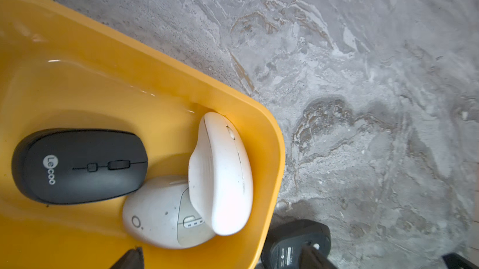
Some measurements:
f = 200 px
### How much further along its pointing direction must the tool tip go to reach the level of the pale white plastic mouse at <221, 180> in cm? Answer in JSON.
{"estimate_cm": 6.9}

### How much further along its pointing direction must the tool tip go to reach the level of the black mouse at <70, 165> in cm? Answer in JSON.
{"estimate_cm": 6.4}

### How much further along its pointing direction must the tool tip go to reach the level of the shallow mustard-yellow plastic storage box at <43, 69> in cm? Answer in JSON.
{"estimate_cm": 11.2}

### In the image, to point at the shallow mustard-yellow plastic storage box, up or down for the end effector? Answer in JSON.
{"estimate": "up"}

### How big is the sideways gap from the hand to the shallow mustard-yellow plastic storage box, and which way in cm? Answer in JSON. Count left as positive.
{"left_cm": 15.0}

